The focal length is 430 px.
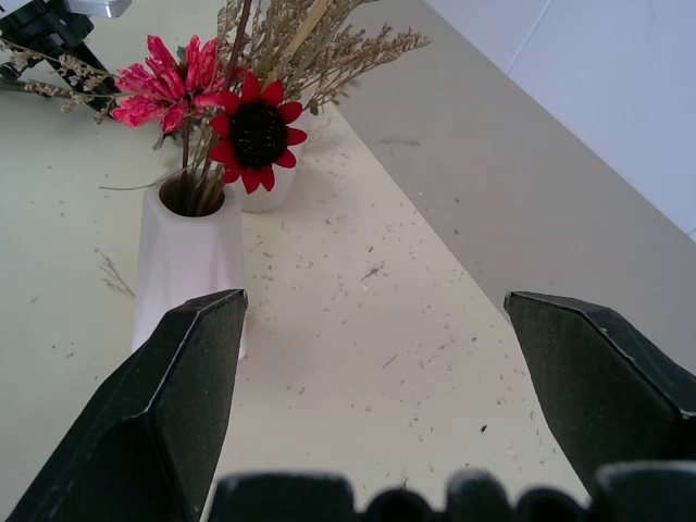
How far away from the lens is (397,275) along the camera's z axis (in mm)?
413

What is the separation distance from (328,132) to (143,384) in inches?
19.32

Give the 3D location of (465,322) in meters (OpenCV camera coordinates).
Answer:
(0.116, 0.059, 0.405)

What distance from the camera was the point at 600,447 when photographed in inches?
2.81

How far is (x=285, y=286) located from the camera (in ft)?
1.204

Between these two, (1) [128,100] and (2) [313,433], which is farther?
(2) [313,433]

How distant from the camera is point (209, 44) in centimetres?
17.2

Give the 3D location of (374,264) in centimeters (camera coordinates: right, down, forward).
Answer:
(3.0, 0.5, 41.3)

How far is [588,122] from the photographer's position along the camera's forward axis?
0.643 metres

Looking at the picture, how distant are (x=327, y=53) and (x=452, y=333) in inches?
11.16

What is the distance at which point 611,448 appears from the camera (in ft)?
0.226

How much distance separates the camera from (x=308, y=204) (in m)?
0.435

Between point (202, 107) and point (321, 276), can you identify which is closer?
point (202, 107)

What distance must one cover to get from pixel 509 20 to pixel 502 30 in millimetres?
18

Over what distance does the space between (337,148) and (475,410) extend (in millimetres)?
320

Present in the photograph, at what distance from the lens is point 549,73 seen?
2.205 feet

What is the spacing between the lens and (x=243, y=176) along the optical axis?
0.177 m

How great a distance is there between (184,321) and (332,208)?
1.227ft

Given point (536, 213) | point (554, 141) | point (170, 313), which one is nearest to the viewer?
point (170, 313)

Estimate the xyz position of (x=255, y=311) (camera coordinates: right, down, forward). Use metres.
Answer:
(-0.070, 0.041, 0.343)

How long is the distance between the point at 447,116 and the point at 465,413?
0.451 meters

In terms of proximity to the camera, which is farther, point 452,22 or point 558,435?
point 452,22

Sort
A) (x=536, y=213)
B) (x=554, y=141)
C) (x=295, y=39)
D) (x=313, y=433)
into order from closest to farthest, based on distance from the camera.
(x=295, y=39) < (x=313, y=433) < (x=536, y=213) < (x=554, y=141)
